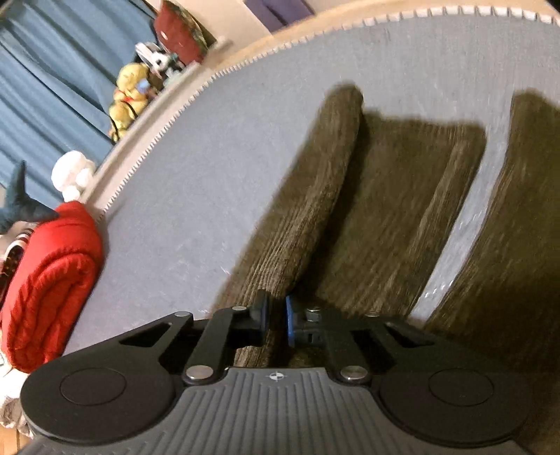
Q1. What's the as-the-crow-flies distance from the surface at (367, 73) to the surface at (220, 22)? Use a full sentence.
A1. The direct distance between the surface at (367, 73) and the surface at (220, 22) works out to 42.6 inches.

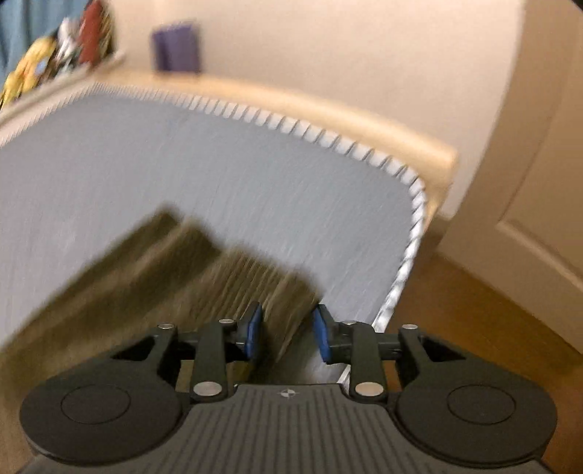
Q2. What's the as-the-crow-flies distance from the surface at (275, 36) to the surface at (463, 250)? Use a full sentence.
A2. The direct distance between the surface at (275, 36) and the surface at (463, 250) works out to 36.2 inches.

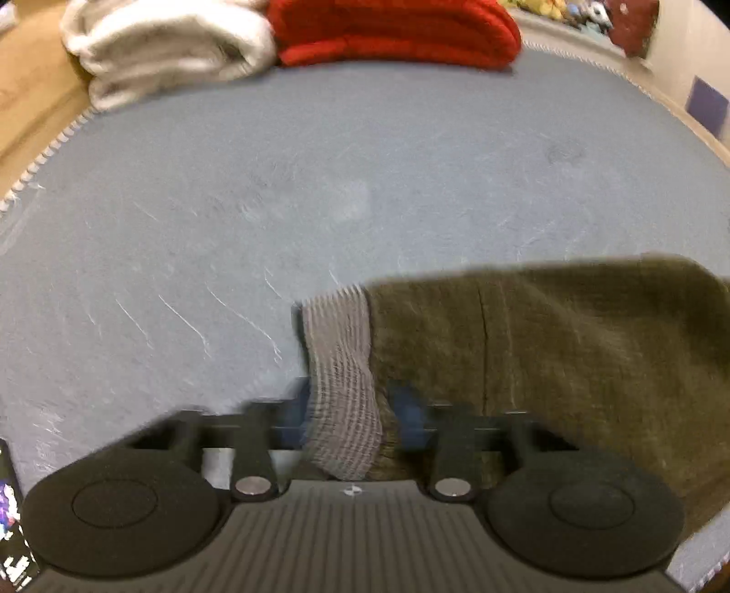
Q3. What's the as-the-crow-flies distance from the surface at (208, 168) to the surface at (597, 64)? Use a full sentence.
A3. The direct distance between the surface at (208, 168) and the surface at (597, 64) works out to 62.2 inches.

